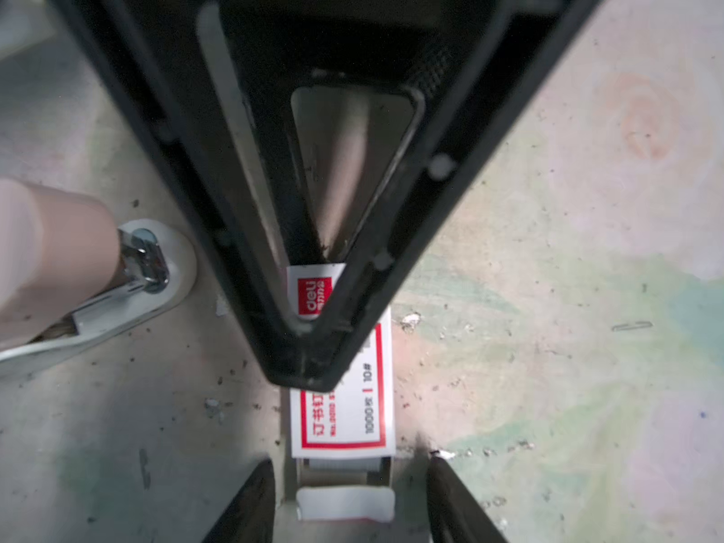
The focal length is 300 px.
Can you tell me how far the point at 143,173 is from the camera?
0.105 m

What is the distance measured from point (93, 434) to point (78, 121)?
10.1cm

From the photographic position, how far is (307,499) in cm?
8.9

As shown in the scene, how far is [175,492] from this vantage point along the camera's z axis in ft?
0.301

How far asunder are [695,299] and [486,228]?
0.229 feet

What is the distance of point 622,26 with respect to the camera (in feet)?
0.373

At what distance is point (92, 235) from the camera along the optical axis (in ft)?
0.210

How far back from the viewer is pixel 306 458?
0.087 metres

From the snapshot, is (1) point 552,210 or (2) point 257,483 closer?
(2) point 257,483

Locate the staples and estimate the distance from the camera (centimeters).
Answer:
[342, 464], 9.3 centimeters

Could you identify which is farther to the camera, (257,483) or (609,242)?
(609,242)

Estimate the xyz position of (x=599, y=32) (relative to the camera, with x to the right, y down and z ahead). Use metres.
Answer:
(0.080, -0.075, 0.113)

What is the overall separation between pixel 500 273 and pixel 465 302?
14 mm

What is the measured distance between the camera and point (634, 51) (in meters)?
0.113

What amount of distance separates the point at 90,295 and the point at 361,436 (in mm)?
79

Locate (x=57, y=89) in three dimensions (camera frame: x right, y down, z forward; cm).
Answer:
(-10.7, -6.0, 10.8)

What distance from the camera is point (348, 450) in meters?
0.088

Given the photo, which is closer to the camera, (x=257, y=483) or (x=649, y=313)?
(x=257, y=483)
